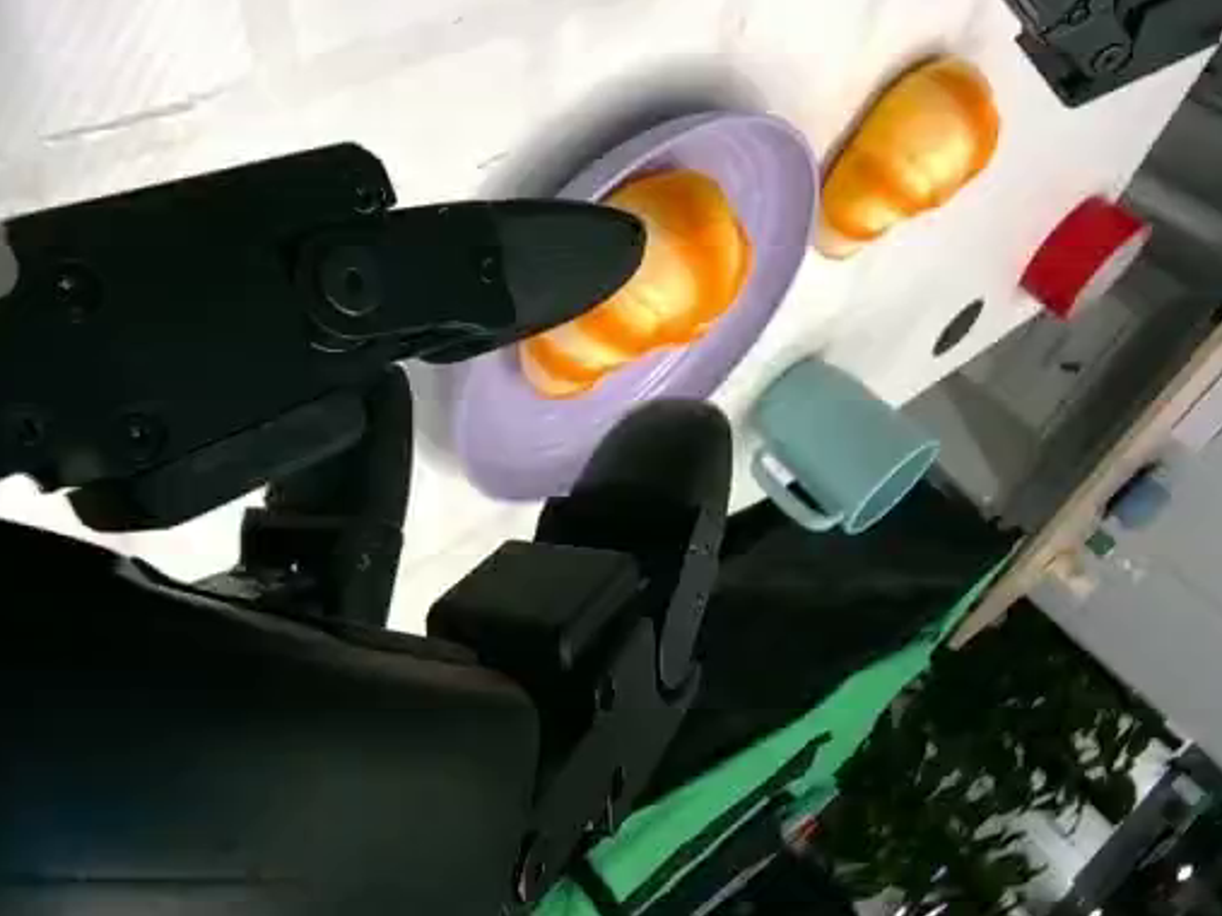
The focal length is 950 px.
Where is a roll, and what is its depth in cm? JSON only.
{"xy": [909, 148], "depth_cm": 42.8}
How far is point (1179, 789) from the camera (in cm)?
365.5
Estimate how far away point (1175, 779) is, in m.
3.645
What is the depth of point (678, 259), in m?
0.337
